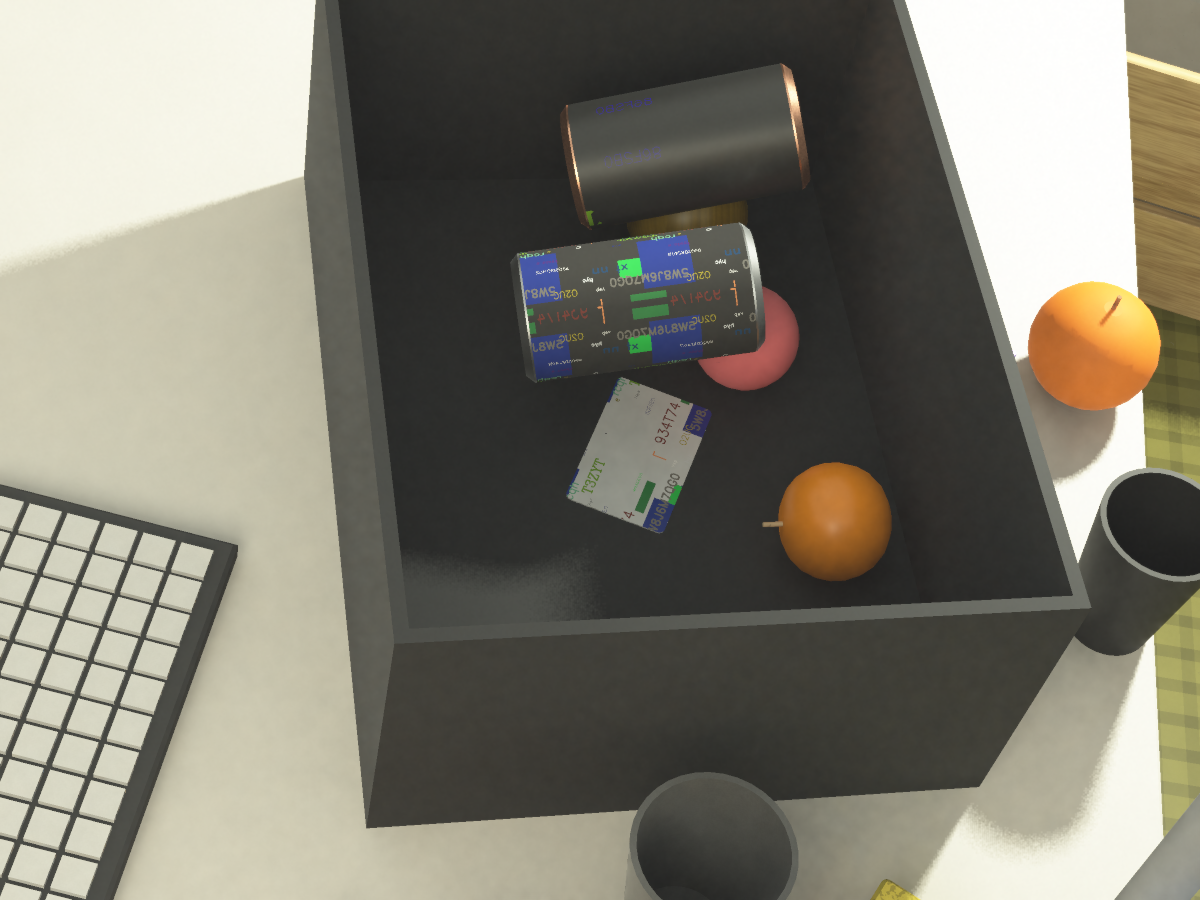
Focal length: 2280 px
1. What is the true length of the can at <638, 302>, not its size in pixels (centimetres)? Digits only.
12.1
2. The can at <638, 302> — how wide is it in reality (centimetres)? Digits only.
6.4
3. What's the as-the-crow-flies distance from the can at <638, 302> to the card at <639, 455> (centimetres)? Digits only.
10.3
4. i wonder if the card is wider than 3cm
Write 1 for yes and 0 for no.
1
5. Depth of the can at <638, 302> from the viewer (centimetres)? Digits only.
112.5
